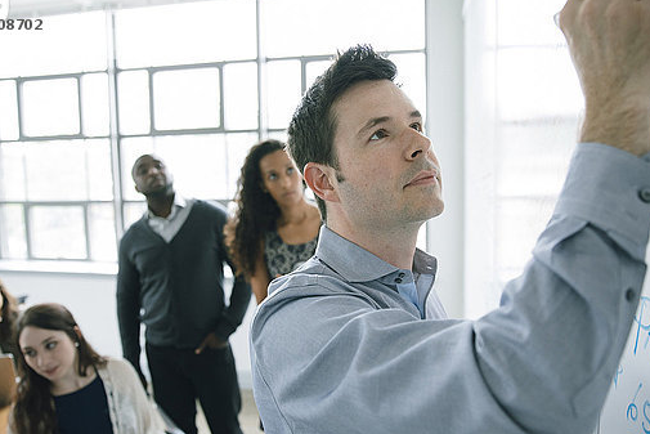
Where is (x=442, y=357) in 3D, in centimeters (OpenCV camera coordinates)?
(11, 14, 47)

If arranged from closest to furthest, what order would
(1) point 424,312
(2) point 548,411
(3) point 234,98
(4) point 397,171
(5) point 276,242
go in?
(2) point 548,411 < (4) point 397,171 < (1) point 424,312 < (5) point 276,242 < (3) point 234,98

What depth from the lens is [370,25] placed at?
4024 mm

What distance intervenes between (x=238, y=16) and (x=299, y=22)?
539 mm

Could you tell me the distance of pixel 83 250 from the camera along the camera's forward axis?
5030mm

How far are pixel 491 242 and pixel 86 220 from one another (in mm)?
4355

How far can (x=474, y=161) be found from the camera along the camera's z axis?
8.94 ft

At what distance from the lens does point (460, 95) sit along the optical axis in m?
3.72

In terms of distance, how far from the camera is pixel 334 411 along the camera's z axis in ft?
1.77

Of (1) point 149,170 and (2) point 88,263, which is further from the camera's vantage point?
(2) point 88,263

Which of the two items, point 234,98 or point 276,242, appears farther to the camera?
point 234,98

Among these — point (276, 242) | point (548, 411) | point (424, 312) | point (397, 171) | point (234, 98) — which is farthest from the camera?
point (234, 98)

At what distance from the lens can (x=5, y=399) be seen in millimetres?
2178

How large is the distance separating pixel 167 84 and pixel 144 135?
530 mm

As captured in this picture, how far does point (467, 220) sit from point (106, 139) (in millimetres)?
3529

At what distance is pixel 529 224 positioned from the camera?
1.10 metres

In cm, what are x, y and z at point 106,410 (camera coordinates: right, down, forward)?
(-85, 75, 191)

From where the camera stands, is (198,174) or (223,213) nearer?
(223,213)

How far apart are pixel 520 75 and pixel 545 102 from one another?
0.99 ft

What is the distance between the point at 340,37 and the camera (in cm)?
411

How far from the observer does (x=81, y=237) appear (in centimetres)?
503

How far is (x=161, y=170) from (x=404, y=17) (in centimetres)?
253

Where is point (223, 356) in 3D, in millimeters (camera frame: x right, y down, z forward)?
(-515, 705, 2475)
